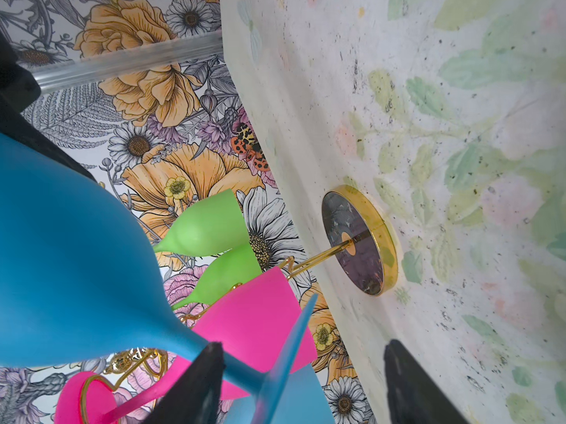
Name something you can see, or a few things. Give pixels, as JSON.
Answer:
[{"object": "wine glass", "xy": [42, 246]}, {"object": "pink glass", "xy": [256, 319]}]

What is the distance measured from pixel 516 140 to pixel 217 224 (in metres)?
0.321

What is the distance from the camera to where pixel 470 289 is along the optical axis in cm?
21.9

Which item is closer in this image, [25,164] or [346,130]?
[25,164]

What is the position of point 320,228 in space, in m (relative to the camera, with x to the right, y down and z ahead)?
(0.077, 0.031, 0.531)

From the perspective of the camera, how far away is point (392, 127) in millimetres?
238

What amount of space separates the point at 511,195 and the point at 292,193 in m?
0.486

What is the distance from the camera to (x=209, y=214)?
1.206 feet

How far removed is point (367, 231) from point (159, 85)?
28.59 inches

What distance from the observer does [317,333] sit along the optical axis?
713mm

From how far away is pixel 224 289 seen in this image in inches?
16.25

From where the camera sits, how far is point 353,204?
0.323m

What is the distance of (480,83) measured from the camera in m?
0.153

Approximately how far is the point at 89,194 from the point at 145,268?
37 millimetres

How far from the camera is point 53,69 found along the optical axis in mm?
697

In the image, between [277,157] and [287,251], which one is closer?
[277,157]

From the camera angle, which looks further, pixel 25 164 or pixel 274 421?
pixel 274 421

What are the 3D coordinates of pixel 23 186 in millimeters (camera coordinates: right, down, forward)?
(-95, -9, 106)
